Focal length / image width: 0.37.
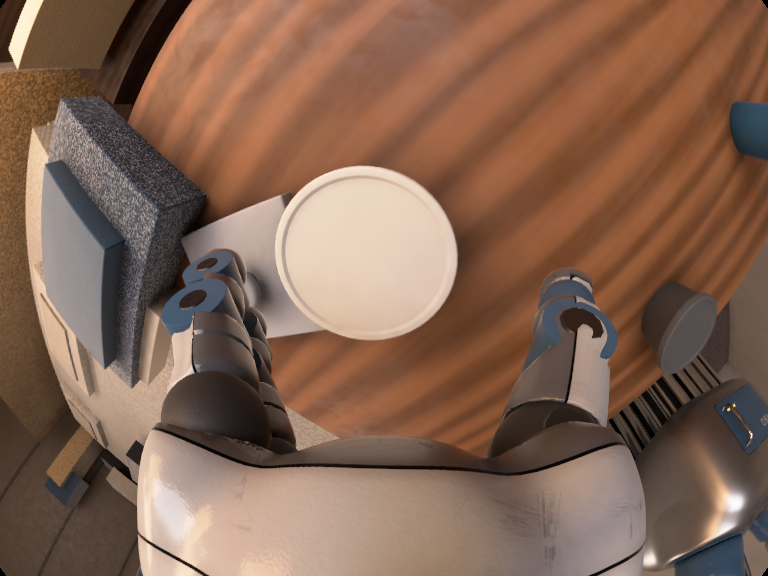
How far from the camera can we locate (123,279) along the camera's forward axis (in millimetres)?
186

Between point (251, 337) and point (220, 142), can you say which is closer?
point (251, 337)

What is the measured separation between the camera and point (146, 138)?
0.604 feet

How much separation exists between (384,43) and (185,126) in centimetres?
18.0

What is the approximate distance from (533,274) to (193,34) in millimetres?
368

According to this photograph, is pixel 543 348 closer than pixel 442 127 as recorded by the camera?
Yes

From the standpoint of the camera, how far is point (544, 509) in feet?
0.088

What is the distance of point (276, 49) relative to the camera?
0.152m

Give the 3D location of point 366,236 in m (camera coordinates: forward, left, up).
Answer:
(0.165, 0.010, 0.030)

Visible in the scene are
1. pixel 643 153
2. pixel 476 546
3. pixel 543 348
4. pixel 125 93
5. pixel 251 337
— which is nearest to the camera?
pixel 476 546

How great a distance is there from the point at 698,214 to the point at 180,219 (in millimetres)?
498

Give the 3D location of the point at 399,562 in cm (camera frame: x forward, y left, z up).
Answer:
(2.0, -0.2, -2.8)

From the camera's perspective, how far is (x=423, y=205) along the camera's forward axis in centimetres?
15.4

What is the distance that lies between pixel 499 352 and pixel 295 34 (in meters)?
0.322

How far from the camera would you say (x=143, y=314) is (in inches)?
8.52

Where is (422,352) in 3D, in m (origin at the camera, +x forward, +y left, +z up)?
(0.258, -0.036, -0.060)

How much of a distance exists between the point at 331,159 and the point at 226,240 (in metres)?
0.105

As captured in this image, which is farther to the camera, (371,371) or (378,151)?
(371,371)

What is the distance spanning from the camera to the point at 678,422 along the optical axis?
0.871ft

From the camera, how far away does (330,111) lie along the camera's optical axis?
6.87 inches

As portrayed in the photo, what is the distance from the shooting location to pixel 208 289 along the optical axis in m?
0.075

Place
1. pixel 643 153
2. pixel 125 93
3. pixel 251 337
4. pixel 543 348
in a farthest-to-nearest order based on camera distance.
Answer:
pixel 125 93
pixel 643 153
pixel 251 337
pixel 543 348

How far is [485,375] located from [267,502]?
272mm
